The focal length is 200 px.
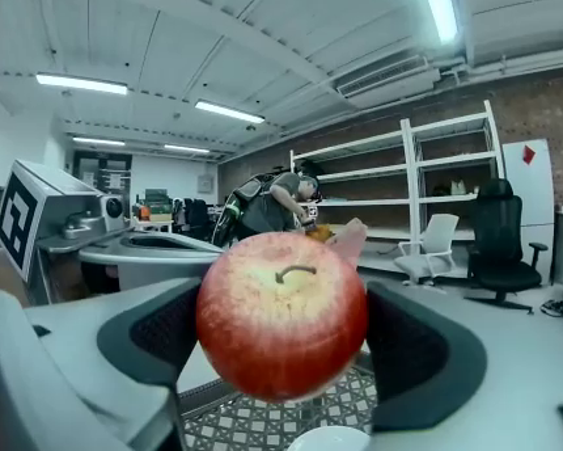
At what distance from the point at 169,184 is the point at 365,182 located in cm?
480.2

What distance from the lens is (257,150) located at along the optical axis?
4.640m

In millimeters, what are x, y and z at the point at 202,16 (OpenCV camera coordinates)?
(-674, -1626, 969)

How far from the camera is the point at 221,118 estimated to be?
130.60 inches

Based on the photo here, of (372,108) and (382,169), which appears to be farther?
(372,108)

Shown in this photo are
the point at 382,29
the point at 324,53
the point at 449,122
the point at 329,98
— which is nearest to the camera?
the point at 382,29

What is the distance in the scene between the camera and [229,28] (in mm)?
1144

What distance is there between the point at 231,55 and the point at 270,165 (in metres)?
2.877

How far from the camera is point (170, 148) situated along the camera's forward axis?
4394 mm

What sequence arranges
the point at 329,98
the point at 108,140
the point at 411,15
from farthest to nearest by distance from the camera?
the point at 108,140 > the point at 329,98 > the point at 411,15

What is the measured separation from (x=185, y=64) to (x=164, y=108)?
1.317 meters

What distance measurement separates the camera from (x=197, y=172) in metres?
5.221

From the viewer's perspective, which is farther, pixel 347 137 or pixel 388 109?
pixel 347 137

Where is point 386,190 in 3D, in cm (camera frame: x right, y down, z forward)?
(151.1, -45.1, 258.5)

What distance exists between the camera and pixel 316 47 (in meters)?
1.565

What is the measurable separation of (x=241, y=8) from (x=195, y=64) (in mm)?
977

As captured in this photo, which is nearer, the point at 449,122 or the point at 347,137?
the point at 449,122

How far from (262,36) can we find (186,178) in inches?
178.01

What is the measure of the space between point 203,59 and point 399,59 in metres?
2.273

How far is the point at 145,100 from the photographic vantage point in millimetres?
2336

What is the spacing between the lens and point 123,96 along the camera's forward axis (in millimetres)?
2108

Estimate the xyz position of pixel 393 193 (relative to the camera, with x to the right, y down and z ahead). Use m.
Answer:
(1.574, -0.401, 2.518)

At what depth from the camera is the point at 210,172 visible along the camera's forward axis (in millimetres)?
5407
